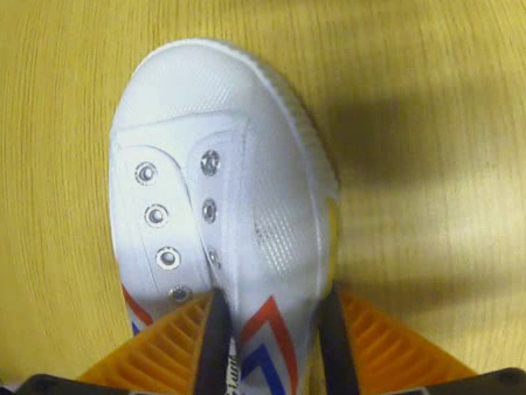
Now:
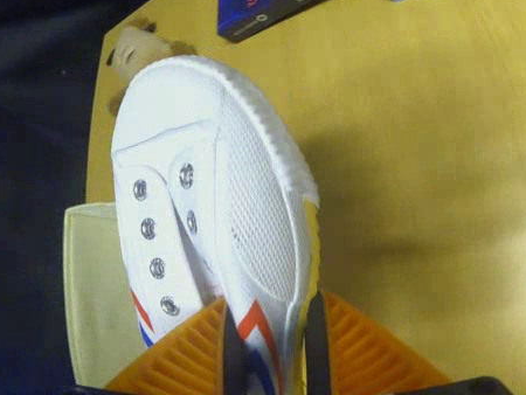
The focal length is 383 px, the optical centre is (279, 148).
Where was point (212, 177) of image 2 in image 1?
moved
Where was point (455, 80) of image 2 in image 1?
[103, 2]
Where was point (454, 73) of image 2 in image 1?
out of view
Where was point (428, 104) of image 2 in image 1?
[65, 38]
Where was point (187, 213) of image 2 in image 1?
moved
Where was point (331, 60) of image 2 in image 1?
out of view
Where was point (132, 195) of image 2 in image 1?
moved
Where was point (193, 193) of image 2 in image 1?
moved
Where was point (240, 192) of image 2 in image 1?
moved
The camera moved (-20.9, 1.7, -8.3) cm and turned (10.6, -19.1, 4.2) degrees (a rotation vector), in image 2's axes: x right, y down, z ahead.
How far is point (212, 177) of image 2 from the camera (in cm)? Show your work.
Same point in image 1: it moved, so can't triangulate
Depth by eye: about 12.7 cm
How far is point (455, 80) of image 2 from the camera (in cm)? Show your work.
Same point in image 1: (103, 2)
Lens distortion: too large to triangulate
Depth by eye: about 33.6 cm
